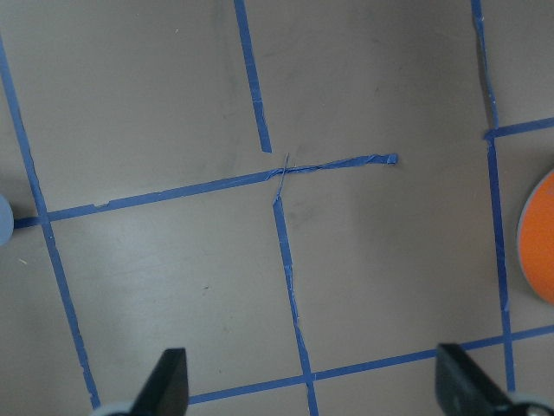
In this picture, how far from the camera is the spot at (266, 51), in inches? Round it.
16 in.
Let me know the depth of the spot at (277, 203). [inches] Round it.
17 in.
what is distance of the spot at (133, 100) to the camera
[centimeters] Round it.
41 cm.
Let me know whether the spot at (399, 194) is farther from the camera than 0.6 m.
No.
